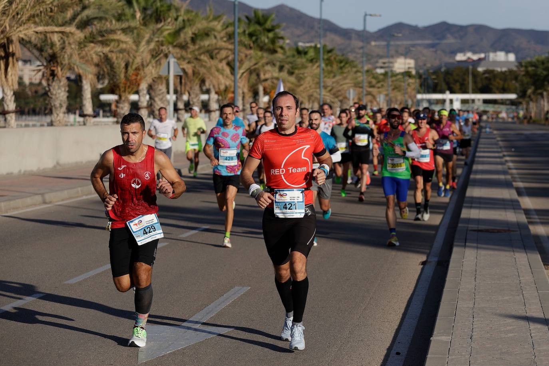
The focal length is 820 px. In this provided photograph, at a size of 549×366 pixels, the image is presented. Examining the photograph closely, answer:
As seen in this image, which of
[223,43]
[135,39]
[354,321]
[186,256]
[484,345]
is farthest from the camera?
[223,43]

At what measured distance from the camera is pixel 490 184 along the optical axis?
19.3m

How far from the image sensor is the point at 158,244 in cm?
1106

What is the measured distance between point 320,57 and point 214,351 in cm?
3606

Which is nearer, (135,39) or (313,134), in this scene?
(313,134)

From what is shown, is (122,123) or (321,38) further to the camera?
(321,38)

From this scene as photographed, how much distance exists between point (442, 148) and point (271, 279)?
9674 mm

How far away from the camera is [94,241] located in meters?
11.2

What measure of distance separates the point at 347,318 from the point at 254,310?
0.83 meters

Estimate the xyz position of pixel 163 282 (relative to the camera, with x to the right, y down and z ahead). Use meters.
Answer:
(-1.14, 1.02, 8.45)

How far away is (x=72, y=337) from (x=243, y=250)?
4.48 meters

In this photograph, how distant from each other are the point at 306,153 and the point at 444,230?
270 inches

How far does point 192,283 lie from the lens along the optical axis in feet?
27.4

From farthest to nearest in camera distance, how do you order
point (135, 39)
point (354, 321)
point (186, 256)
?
point (135, 39)
point (186, 256)
point (354, 321)

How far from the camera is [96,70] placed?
102 feet

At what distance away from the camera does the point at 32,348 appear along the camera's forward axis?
5965mm

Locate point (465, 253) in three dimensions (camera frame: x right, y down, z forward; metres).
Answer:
(2.20, 0.81, 9.44)

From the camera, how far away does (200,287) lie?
8.16 meters

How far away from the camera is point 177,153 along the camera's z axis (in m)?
31.8

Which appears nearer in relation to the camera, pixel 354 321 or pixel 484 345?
pixel 484 345

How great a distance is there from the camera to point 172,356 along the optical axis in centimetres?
580

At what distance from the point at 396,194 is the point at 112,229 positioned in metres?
6.27

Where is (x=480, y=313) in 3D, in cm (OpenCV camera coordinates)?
(162, 103, 646)
